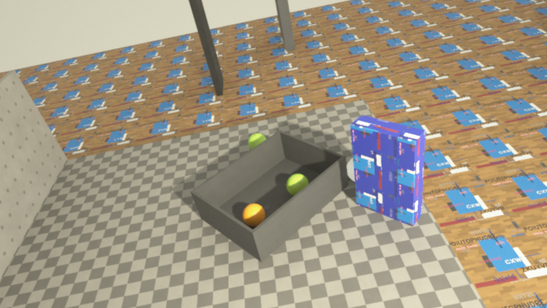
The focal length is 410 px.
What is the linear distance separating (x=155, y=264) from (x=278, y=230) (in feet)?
1.274

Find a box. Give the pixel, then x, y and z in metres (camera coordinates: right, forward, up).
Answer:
(388,168), at (0.310, 1.095, -0.038)

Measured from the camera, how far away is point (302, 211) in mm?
1215

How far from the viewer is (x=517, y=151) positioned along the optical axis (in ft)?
8.158

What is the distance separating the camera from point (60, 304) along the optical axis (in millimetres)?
1167

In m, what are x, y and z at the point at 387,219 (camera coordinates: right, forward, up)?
(0.336, 1.198, -0.194)

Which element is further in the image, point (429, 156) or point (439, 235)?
point (429, 156)

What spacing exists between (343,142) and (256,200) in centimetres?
42.0

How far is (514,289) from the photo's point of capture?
1762 millimetres

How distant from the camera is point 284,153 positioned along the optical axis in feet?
4.986

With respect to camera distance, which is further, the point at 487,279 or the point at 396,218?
the point at 487,279

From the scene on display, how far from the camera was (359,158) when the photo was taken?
115.2 centimetres

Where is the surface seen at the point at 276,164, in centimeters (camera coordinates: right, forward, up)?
(1.0, 151.3, -3.8)

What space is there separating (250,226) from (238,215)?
7.1 centimetres

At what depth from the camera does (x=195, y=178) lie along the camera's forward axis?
1.542 meters

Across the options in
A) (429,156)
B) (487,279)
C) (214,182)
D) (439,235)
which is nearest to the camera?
(439,235)

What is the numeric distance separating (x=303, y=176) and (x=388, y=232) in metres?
0.321

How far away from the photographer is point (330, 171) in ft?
4.106
